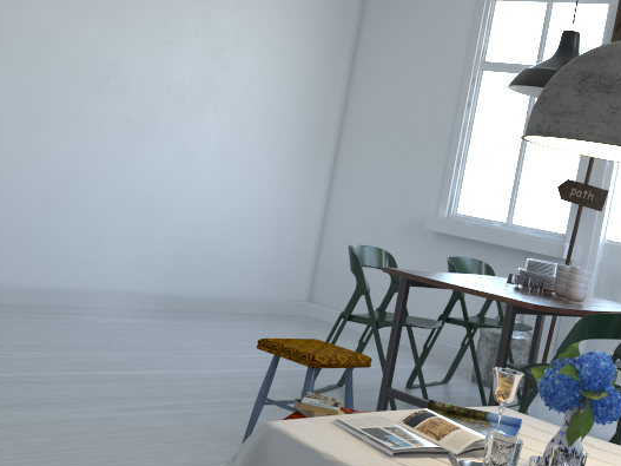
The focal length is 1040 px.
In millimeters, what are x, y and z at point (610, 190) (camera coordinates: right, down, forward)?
(2429, -344, 8261)

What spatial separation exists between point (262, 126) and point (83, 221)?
6.47 ft

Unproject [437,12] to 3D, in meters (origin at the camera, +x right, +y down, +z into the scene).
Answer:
(1.19, -2.06, 9.67)

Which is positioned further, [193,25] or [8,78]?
[193,25]

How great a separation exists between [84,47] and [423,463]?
6354 millimetres

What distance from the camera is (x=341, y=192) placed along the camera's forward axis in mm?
10340

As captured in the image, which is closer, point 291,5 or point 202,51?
point 202,51

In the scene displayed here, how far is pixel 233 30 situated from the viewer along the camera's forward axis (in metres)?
9.32

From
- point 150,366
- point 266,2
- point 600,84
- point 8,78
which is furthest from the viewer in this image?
point 266,2

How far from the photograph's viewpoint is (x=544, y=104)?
2.64 metres

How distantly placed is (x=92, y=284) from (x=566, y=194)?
12.9ft

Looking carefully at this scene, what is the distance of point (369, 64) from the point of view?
1023 cm

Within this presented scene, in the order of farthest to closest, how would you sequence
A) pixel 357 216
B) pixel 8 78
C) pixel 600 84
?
pixel 357 216, pixel 8 78, pixel 600 84

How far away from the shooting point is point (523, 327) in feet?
24.4

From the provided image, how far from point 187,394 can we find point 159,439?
1.05m

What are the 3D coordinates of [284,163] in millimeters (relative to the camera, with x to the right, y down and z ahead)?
(-239, -659, 9991)

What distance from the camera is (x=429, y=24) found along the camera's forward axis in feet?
31.9

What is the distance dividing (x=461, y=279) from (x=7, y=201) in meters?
3.64

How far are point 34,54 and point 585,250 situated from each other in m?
4.53

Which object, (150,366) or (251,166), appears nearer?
(150,366)

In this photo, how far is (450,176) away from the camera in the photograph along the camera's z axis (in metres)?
9.38

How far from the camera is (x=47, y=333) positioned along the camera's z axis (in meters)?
7.36

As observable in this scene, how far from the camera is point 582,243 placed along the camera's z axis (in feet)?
27.4
